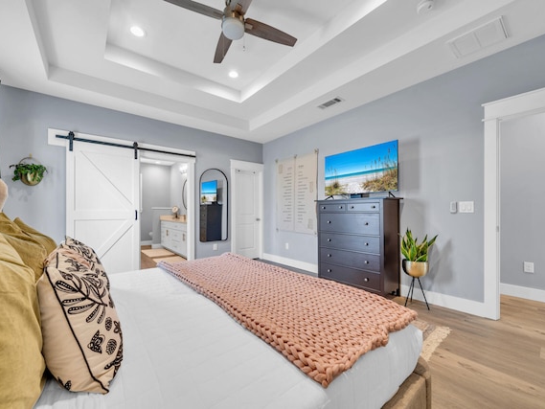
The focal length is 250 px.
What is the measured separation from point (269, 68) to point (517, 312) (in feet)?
12.6

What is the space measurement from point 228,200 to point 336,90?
9.10ft

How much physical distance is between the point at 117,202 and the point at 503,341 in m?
4.57

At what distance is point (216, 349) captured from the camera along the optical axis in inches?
36.1

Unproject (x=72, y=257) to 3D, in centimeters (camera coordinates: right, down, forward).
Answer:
(-81, 21, 101)

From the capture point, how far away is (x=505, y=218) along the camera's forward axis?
3197mm

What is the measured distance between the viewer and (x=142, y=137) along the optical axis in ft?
12.6

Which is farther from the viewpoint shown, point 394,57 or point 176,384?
point 394,57

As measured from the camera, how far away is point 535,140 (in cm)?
300

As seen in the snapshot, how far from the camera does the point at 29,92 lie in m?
3.07

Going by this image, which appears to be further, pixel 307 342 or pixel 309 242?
pixel 309 242

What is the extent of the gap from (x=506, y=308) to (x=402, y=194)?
5.12 ft

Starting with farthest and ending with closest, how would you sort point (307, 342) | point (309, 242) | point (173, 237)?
point (173, 237) → point (309, 242) → point (307, 342)

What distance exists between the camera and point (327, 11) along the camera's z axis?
7.49 ft

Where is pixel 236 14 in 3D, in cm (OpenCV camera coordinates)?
(-28, -147, 194)

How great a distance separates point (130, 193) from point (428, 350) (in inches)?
157

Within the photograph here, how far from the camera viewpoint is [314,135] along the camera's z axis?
4.25 meters

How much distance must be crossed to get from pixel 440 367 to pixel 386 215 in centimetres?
148

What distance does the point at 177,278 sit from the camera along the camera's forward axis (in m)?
1.81

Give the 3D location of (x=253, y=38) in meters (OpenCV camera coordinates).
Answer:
(-0.20, -1.74, 2.63)

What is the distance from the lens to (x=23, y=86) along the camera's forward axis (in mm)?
2967

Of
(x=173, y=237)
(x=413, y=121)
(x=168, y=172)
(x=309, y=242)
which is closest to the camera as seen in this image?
(x=413, y=121)

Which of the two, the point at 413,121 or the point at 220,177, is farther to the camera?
the point at 220,177
